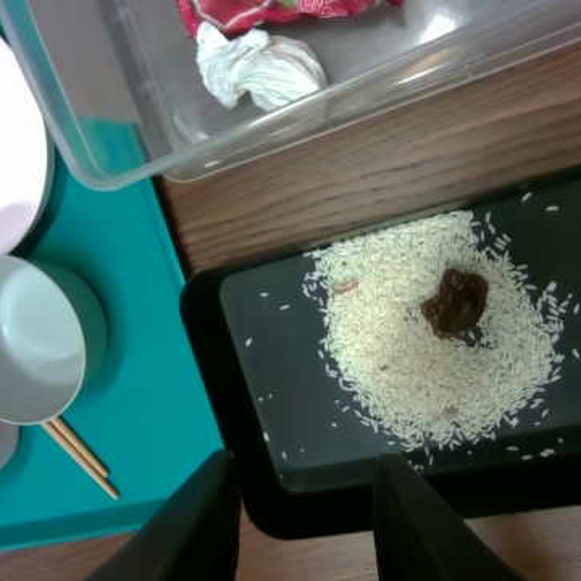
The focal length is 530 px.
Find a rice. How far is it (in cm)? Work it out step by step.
Pixel: (463, 386)
Edges: (337, 361), (538, 304)
Size in pixels = √((538 - 337)² + (361 - 304)²) = 209 px
Physical size ≈ 13.0 cm
Distance = focal length × physical size / size in pixels = 530 × 13.0 / 209 = 33.0 cm
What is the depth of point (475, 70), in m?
0.297
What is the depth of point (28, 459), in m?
0.428
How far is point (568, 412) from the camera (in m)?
0.323
